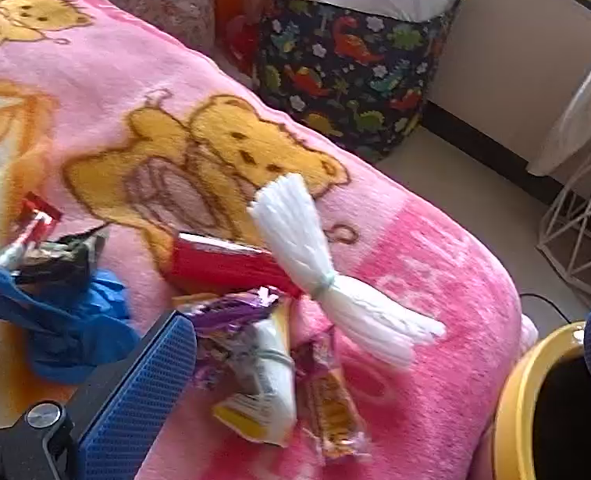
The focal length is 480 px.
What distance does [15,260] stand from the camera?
0.239 metres

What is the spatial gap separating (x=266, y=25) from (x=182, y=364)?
1.304 metres

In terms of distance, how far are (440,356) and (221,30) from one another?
1514 mm

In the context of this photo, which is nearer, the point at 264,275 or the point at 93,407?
the point at 93,407

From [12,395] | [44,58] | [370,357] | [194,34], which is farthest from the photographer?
[194,34]

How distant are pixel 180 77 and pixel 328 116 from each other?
87.6cm

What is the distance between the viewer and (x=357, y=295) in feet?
0.936

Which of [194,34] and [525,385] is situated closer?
[525,385]

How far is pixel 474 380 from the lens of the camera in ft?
1.050

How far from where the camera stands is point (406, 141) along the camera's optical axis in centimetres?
149.7

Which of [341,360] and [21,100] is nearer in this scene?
[341,360]

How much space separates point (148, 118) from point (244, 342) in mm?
222

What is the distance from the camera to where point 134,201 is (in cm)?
34.0

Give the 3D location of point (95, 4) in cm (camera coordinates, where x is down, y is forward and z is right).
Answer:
(-30.9, 56.7, -29.1)

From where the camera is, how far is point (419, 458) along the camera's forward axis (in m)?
0.267

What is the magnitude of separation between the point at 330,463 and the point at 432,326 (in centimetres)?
10.2

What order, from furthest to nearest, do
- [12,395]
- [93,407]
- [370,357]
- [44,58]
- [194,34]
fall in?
[194,34] → [44,58] → [370,357] → [12,395] → [93,407]

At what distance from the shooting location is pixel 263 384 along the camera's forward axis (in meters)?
0.235

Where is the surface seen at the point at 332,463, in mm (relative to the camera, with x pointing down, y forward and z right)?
(124, 246, 16)

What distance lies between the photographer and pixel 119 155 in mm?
351

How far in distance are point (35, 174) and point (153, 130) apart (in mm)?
108

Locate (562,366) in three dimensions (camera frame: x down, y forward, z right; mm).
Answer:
(104, 321, 200)

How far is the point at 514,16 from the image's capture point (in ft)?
4.022
